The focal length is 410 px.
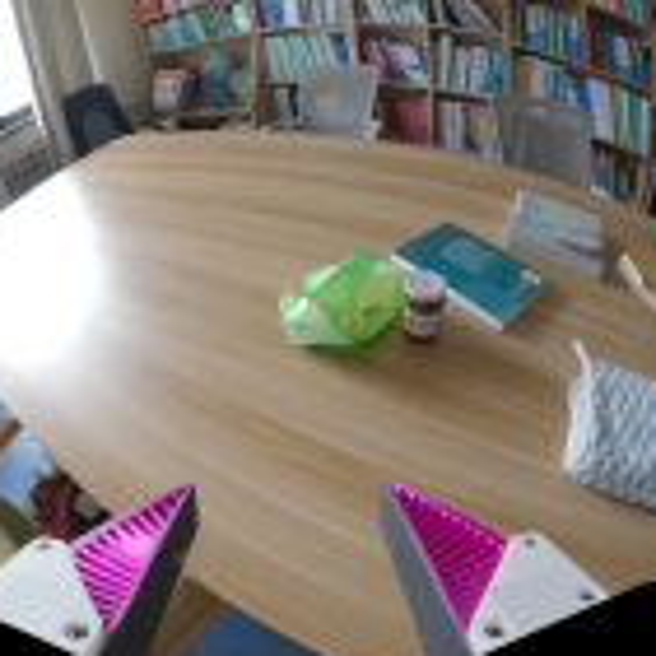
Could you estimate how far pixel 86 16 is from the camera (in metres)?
1.667

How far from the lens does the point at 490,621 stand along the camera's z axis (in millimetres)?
66

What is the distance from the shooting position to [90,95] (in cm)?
192.6

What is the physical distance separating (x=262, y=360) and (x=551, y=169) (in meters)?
1.450

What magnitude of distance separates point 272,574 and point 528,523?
280 millimetres

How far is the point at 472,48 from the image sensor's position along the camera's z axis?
5.046 feet

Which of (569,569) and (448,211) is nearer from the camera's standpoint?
(569,569)

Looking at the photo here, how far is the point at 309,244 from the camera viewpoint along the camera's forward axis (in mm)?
774

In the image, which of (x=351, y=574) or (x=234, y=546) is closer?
(x=351, y=574)

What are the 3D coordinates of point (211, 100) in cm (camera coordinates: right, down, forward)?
(-74.7, -156.3, 238.0)

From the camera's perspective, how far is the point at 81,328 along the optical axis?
0.641 metres

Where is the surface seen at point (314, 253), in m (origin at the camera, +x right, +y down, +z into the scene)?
(-0.024, -0.139, 0.752)

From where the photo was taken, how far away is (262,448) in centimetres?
46.3

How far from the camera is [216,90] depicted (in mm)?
2326

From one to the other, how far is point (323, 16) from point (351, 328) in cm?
206.8

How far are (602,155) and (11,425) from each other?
250.0cm

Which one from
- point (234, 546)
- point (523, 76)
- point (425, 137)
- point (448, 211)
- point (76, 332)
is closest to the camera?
point (234, 546)

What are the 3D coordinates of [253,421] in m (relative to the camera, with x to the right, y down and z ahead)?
(-0.091, 0.116, 0.492)

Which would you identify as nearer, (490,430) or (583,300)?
(490,430)

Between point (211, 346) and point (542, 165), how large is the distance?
1.460m

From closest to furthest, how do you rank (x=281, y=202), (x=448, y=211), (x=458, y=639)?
(x=458, y=639) → (x=448, y=211) → (x=281, y=202)

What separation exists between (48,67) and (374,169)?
216.2 cm

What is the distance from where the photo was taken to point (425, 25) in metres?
1.534
